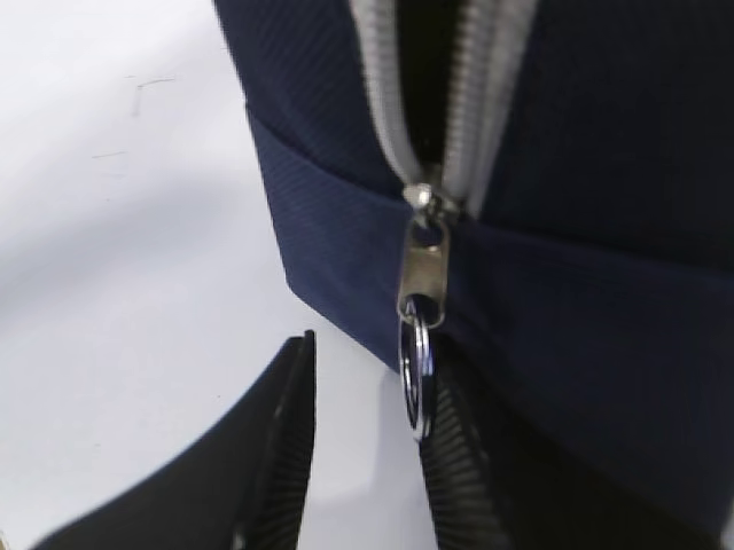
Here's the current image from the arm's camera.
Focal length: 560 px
Q1. Could you tell me how far apart the spot at x=613, y=257 and the spot at x=22, y=378 really are?
a: 0.11m b: 0.20m c: 0.06m d: 0.37m
A1. b

Q2. How far back from the lens is the spot at x=72, y=361?
a: 0.34m b: 0.20m
A2. b

Q3. What's the camera's distance to the spot at x=123, y=134?
a: 0.15m b: 0.29m
A3. b

